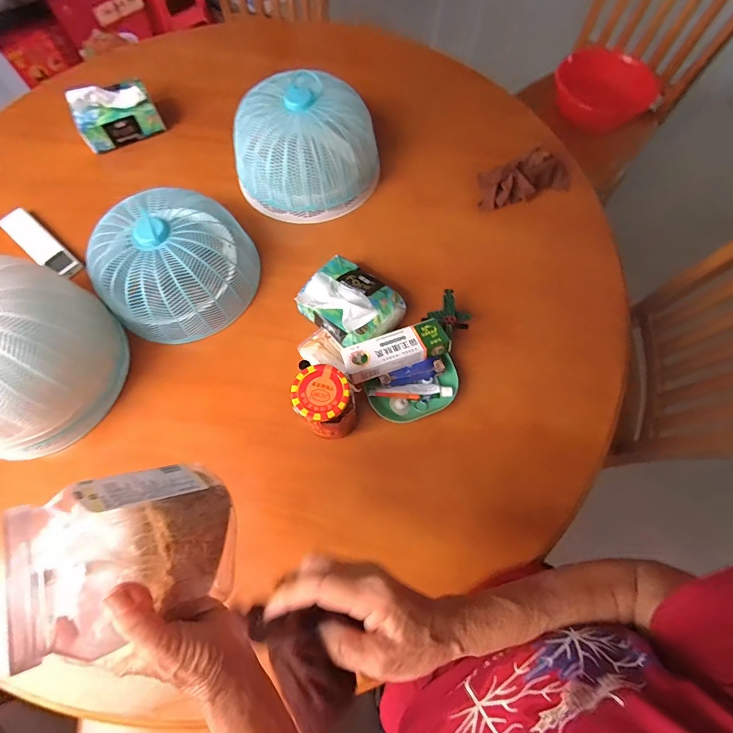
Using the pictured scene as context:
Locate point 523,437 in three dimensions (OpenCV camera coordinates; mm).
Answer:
(226, 103, 570)

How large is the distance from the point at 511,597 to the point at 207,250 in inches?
21.19

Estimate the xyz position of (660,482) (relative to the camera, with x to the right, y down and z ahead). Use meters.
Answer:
(0.981, 0.388, 1.320)

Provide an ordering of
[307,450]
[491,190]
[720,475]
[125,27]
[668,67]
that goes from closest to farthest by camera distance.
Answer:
[307,450] → [491,190] → [668,67] → [720,475] → [125,27]

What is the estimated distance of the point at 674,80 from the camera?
1.086m

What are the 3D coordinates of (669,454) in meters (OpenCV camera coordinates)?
(0.573, 0.167, 0.748)

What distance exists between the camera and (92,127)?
2.274 feet

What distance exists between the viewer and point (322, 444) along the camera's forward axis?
20.73 inches

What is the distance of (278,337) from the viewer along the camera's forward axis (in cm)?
58.5

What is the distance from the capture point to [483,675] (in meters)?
0.291

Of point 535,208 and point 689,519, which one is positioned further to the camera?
point 689,519

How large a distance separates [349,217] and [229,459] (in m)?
0.451

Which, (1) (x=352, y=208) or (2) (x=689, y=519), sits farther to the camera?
(2) (x=689, y=519)

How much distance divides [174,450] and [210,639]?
29.9 centimetres

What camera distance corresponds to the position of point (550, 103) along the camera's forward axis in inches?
44.36

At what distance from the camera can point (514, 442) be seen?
56.9 centimetres

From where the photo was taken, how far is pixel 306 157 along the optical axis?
59.0 cm

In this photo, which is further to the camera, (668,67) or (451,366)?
(668,67)

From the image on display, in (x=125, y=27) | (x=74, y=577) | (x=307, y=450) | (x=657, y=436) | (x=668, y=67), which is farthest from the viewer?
(x=125, y=27)

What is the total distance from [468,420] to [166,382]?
440 millimetres

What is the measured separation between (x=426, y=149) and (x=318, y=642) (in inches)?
28.14

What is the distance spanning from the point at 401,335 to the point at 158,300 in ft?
1.079

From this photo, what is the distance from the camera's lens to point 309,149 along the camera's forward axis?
58.7 centimetres
